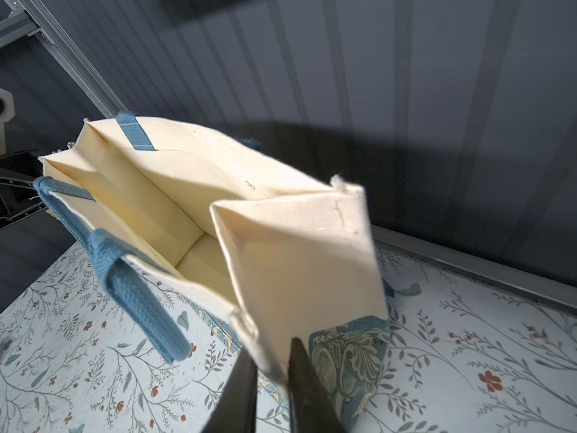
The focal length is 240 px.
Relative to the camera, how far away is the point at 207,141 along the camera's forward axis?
18.3 centimetres

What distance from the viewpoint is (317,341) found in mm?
262

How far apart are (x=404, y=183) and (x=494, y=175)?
0.086 metres

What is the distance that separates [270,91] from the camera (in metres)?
0.317

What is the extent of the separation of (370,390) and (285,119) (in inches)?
12.35

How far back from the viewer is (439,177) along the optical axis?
10.84 inches

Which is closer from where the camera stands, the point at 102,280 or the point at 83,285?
the point at 102,280

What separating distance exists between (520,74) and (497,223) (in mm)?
152

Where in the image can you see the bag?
(295, 262)

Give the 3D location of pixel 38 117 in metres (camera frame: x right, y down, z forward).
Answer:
(-0.570, -0.210, 0.514)

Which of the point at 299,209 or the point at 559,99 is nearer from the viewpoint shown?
the point at 299,209

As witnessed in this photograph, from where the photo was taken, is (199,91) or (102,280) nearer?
(102,280)

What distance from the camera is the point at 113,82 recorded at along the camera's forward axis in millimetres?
546

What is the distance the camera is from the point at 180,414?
0.930ft

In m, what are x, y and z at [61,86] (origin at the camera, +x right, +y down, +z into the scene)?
(-0.531, -0.283, 0.531)

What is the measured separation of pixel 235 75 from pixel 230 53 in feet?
0.091

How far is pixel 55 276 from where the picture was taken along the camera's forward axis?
0.527m

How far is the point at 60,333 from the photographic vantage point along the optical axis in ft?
1.371
